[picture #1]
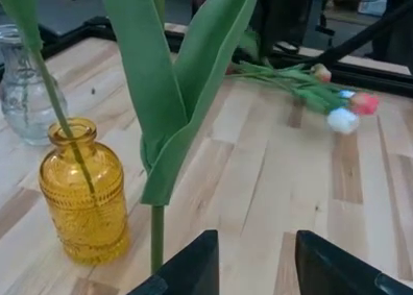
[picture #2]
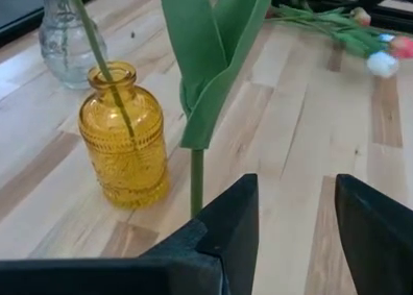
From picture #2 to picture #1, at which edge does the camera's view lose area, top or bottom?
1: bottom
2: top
1
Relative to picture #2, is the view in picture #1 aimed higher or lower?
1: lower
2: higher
2
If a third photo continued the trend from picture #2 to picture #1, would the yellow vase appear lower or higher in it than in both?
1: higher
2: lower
2
